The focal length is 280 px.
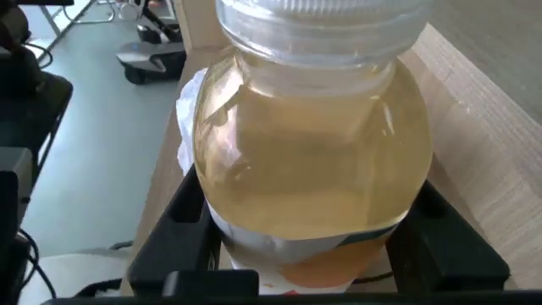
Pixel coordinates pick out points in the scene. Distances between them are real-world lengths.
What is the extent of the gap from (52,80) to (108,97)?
55.59 inches

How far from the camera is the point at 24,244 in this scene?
44.6 centimetres

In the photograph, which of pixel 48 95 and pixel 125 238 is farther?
pixel 125 238

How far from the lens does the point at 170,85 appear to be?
1915 mm

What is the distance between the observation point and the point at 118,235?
1186 mm

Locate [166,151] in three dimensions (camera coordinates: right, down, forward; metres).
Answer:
(-0.179, 0.000, 0.479)

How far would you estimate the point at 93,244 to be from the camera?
1158 millimetres

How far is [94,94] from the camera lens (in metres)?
1.832

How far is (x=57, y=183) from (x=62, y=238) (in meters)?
0.325

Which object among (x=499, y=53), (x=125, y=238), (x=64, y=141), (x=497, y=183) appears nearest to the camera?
(x=499, y=53)

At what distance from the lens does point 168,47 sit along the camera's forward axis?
1846 millimetres

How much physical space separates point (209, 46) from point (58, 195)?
1.128m

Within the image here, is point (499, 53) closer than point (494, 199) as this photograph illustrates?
Yes

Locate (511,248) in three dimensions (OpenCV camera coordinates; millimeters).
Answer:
(276, 112, 316)

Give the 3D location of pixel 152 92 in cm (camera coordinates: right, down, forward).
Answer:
(-78.9, -39.4, 186.3)

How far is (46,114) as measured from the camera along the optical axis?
20.41 inches

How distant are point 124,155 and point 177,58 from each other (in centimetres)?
75.0

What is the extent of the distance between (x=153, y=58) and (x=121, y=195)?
0.946m

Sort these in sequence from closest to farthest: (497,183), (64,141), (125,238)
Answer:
(497,183), (125,238), (64,141)

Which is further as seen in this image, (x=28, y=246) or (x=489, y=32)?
(x=28, y=246)

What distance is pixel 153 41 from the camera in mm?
1900

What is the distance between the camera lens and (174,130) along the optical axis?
51.1 cm

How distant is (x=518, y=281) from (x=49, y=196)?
1.659 m
